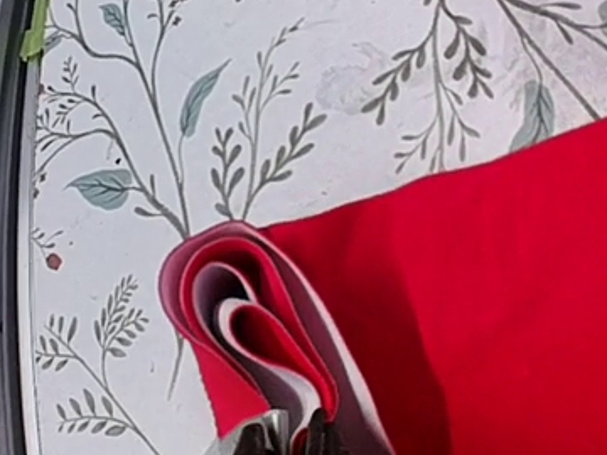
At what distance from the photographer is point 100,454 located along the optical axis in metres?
0.157

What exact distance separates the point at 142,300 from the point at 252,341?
0.236 ft

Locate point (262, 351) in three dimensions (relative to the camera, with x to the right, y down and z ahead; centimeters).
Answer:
(-0.7, 2.3, 10.5)

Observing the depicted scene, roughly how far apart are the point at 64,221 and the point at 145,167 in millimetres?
40

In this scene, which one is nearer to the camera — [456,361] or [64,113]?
[456,361]

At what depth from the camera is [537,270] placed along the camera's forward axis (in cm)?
10.4

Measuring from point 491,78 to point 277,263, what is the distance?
7.4 cm

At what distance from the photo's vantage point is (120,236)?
17.8 cm

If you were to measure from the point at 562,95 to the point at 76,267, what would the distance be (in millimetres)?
157

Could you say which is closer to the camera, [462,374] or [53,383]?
[462,374]

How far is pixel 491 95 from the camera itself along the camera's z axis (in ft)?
0.447

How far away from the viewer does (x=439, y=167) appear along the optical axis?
13.7cm

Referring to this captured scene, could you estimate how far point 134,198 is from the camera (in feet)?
0.595

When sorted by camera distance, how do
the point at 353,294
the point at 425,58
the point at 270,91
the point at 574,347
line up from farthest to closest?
the point at 270,91, the point at 425,58, the point at 353,294, the point at 574,347

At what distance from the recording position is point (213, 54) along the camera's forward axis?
18.5 cm

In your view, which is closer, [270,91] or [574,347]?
[574,347]

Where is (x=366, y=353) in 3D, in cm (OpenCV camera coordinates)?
(1.3, 2.6, 11.6)

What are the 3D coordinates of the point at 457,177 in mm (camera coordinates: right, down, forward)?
(33, -10, 121)

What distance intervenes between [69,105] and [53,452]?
133 millimetres

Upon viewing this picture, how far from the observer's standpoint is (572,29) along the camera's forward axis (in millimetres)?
130

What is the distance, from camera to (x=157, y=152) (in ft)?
0.600

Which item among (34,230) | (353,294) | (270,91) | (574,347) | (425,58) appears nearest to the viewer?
(574,347)
